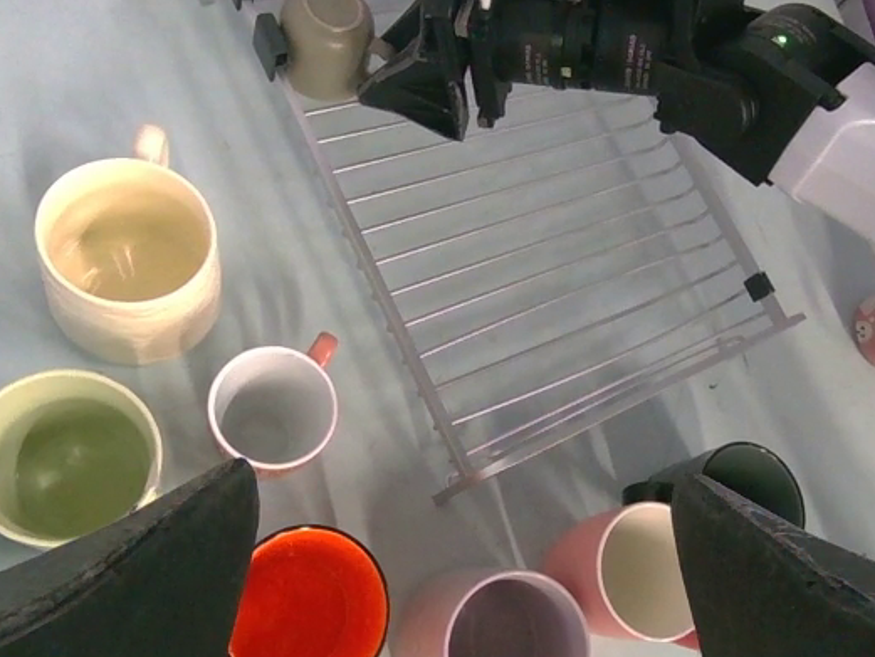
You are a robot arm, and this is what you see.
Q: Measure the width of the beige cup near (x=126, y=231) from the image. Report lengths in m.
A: 0.104
